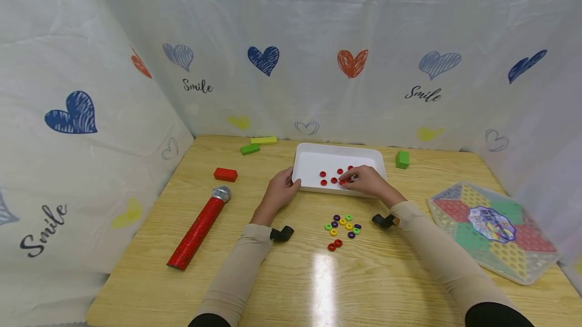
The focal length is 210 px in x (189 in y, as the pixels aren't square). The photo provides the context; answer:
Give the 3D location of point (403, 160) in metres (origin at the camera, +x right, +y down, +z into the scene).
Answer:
(0.350, -0.011, 0.670)

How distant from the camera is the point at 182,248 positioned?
0.458 m

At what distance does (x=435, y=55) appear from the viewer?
479 mm

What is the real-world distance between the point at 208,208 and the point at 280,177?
0.661ft

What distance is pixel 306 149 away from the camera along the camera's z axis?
664 mm

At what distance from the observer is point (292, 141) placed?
76.6 cm

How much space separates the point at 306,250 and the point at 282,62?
1.665 feet

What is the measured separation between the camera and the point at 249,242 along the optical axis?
43.5 centimetres

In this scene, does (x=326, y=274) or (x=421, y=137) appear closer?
(x=326, y=274)

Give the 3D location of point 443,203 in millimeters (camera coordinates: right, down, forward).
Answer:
(414, 123, 581)

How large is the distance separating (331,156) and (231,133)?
1.178 ft

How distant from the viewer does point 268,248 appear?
1.532 ft

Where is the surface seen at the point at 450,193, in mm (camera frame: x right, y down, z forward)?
(452, 95, 607)

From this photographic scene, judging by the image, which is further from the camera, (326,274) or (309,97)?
(309,97)

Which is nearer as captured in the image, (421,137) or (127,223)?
(127,223)

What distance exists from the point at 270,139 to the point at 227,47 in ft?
1.105

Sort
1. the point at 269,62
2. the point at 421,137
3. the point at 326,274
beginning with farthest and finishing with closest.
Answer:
the point at 421,137 → the point at 269,62 → the point at 326,274

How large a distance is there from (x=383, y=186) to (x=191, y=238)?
0.465m

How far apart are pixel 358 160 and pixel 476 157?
0.437m

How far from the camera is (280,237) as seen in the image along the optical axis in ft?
1.644

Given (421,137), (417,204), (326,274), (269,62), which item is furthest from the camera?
(421,137)

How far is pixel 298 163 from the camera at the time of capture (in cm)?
65.4

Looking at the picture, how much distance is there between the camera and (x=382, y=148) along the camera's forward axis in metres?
0.766
